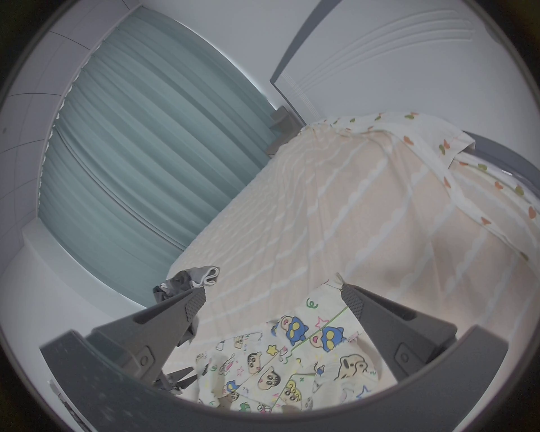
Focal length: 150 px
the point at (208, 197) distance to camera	54.6 inches
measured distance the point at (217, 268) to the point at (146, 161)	50.5 inches
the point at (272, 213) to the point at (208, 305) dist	17.4 inches
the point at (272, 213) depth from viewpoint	21.9 inches
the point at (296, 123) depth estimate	42.1 inches
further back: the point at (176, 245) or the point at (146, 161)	the point at (176, 245)
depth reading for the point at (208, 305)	19.0 inches
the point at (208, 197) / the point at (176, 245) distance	27.8 inches
